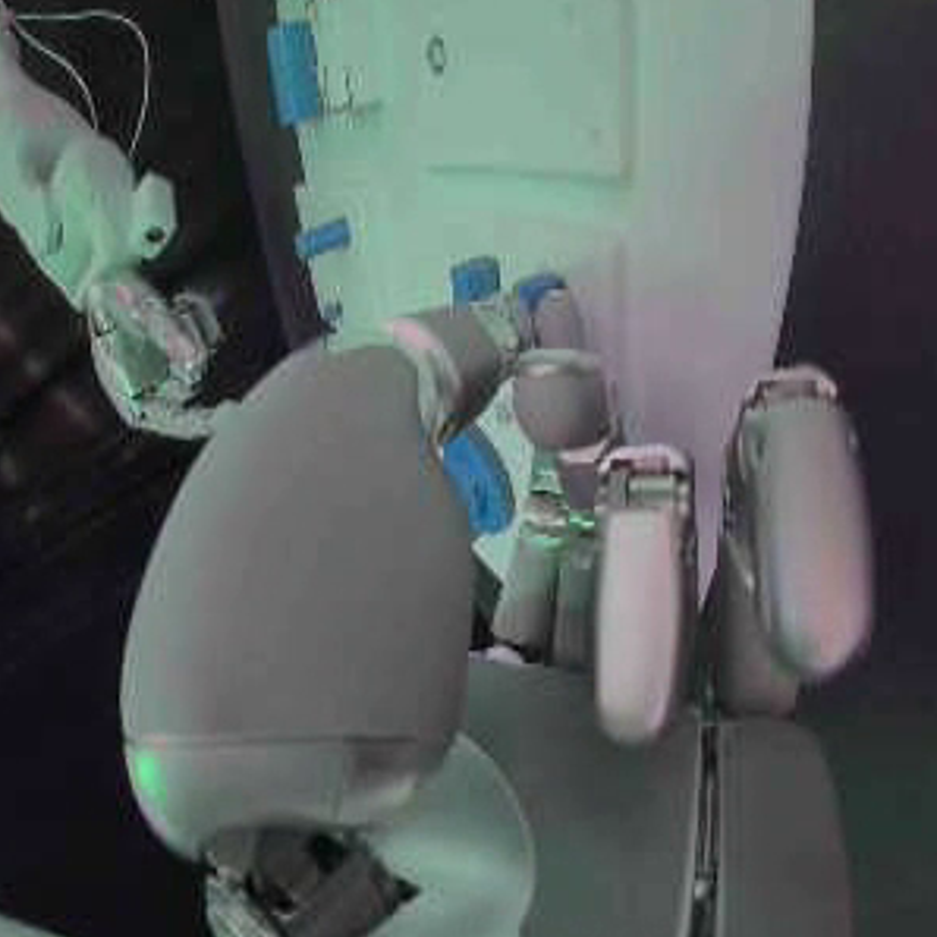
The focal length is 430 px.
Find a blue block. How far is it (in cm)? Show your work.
Pixel: (293, 48)
Opposite edges: (288, 22), (298, 119)
Size in pixels = sqrt((298 - 288)**2 + (119 - 22)**2) = 98 px
True size ~ 5.8 cm
Depth = focal length * true size / size in pixels = 430 * 5.8 / 98 = 25.4 cm
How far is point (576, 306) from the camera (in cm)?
14.3
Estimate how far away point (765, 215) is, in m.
0.09
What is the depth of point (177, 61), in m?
0.45
